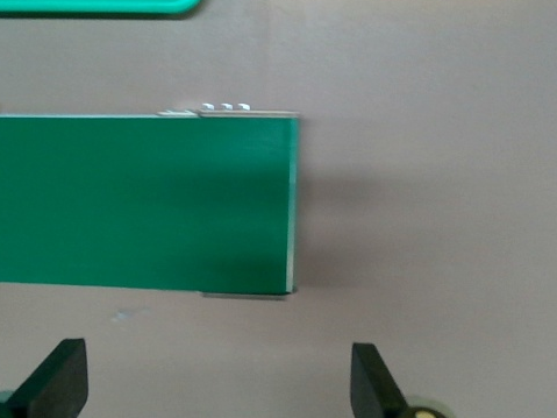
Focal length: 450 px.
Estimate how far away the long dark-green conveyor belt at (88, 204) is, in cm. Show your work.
Actual size ≈ 14.6 cm
Edges: (88, 117), (88, 284)
Size in pixels = 284 - 117 = 167 px
Distance from the camera = focal length * actual size / size in pixels = 450 * 14.6 / 167 = 39.3 cm
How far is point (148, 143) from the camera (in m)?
0.367
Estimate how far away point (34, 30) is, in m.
0.423
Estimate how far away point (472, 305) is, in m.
0.450
